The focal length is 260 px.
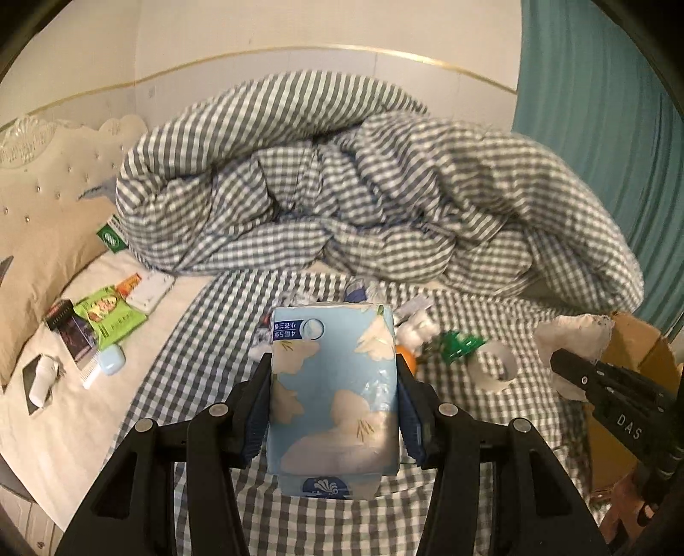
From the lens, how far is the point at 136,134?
93.6 cm

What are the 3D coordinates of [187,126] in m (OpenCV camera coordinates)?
(-0.211, -0.244, 0.287)

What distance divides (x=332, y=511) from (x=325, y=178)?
0.489 metres

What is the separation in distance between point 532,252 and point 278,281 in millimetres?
494

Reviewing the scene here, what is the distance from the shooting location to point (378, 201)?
1.390 feet

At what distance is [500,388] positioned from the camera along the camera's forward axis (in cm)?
31.6

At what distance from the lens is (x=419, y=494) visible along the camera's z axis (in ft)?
0.707

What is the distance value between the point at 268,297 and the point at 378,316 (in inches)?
14.60

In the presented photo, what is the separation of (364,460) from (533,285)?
56.7 cm

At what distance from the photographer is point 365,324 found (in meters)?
0.104

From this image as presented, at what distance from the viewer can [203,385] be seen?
307mm

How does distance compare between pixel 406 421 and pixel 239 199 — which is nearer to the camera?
pixel 406 421

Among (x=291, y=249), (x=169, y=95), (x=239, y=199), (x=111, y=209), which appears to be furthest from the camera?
(x=169, y=95)

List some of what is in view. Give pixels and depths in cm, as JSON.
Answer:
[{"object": "pale-blue tissue pack", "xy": [334, 385], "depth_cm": 9.4}]

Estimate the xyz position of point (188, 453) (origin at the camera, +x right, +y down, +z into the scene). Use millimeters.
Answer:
(-38, 42, 52)

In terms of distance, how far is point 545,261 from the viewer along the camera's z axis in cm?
37.6

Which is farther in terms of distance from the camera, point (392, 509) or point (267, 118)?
point (267, 118)

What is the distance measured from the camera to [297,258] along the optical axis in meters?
0.490
